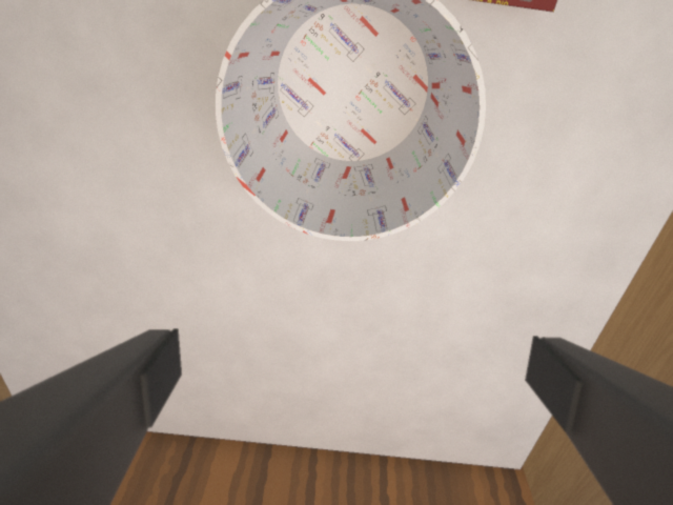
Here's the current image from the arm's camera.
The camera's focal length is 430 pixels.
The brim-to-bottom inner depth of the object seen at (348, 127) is 97 millimetres.
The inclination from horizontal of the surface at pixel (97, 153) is 0°.
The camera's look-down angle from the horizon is 56°.
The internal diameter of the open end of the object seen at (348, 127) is 153 millimetres.
